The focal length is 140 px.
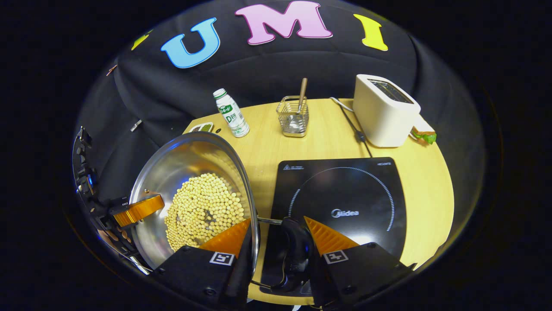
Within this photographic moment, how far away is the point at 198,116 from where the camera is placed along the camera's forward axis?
2.439 ft

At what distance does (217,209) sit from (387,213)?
30.3 cm

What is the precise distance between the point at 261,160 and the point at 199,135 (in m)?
0.229

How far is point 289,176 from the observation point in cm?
28.0

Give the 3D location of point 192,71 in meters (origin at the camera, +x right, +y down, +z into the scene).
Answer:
(-0.458, -0.539, 0.490)

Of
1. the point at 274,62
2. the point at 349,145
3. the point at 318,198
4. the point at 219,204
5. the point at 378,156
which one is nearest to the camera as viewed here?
the point at 219,204

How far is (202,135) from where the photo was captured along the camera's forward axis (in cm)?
17.5

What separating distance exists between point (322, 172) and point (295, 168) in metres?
0.058

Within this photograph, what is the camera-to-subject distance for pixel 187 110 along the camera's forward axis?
0.693 m

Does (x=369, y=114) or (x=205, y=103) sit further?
(x=205, y=103)

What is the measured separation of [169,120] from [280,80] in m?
0.807

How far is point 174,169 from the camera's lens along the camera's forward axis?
8.54 inches

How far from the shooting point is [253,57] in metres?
0.484

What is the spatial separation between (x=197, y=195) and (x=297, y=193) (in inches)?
7.36

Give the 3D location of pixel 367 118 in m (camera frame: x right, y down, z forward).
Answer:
(0.263, -0.134, 0.321)

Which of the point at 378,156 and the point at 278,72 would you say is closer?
the point at 378,156

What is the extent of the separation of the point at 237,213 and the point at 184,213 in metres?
0.121

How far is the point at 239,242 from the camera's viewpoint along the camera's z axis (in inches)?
3.43

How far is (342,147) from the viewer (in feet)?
1.148

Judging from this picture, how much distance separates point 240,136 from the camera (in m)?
0.469

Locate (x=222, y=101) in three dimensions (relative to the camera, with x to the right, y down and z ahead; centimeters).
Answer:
(-16.1, -19.4, 35.5)

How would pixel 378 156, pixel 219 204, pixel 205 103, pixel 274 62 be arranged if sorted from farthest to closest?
pixel 205 103 → pixel 274 62 → pixel 378 156 → pixel 219 204

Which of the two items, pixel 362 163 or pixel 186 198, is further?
pixel 362 163
